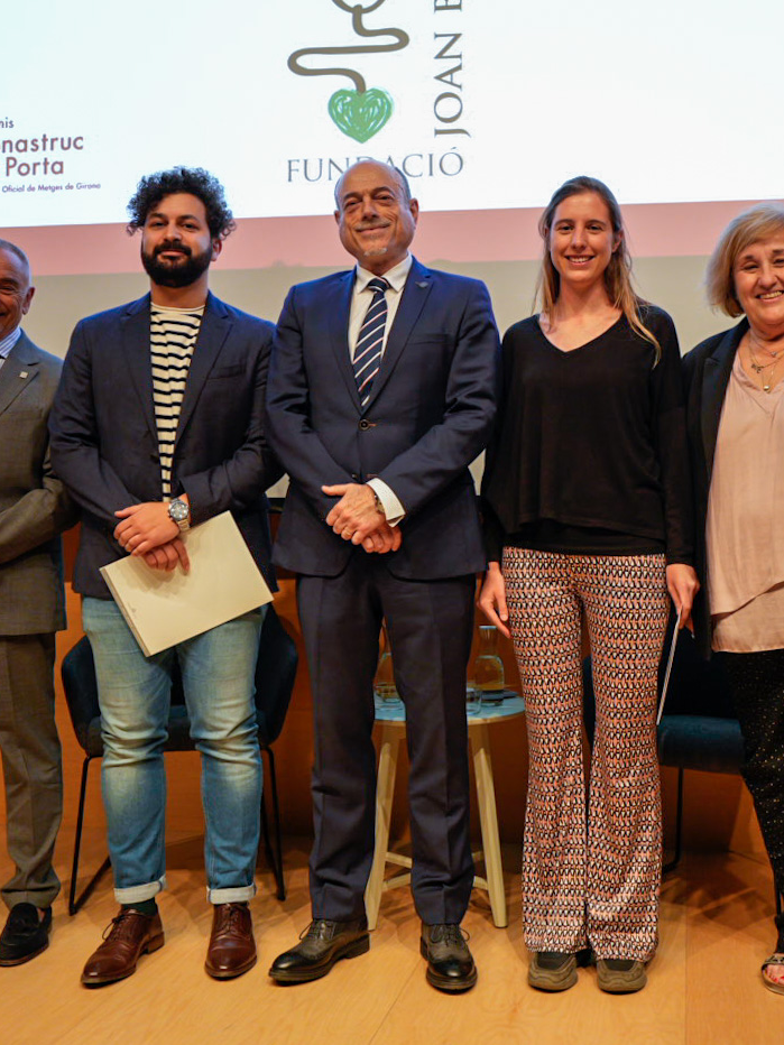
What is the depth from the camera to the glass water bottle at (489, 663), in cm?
294.3
